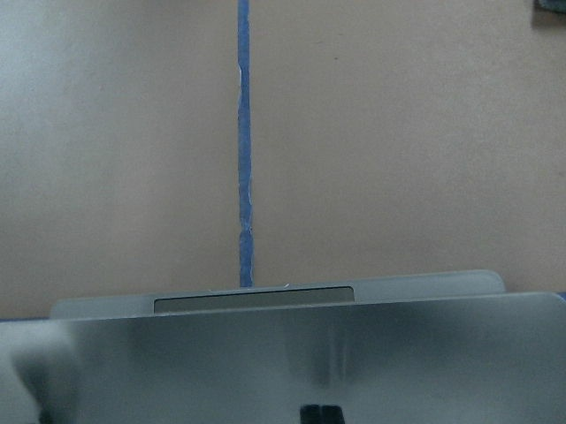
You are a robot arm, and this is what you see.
In this image, is the spot at (122, 185) over 0.19 m away from the camera?
Yes
In this image, is the spot at (422, 377) over 0.2 m away from the camera?
No
In this image, is the spot at (14, 276) over 0.2 m away from the camera?
Yes
In this image, is the spot at (358, 281) over 0.6 m away from the camera?
No
In this image, is the spot at (346, 269) over 0.14 m away from the camera?
Yes
In this image, is the spot at (316, 117) over 0.2 m away from the camera?
Yes
